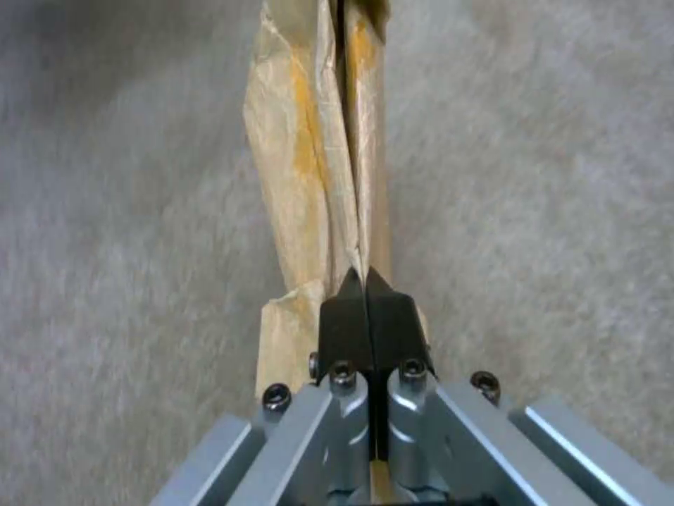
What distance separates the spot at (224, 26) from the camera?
I'd say 34.4 centimeters.
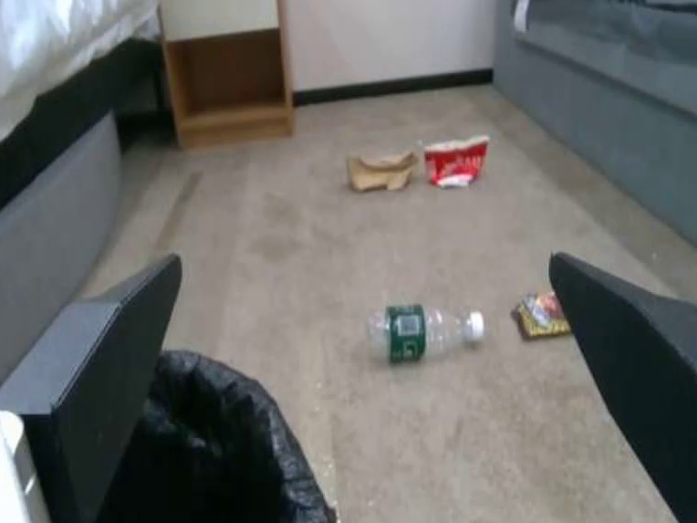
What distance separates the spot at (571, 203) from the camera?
I'd say 104.4 centimeters.
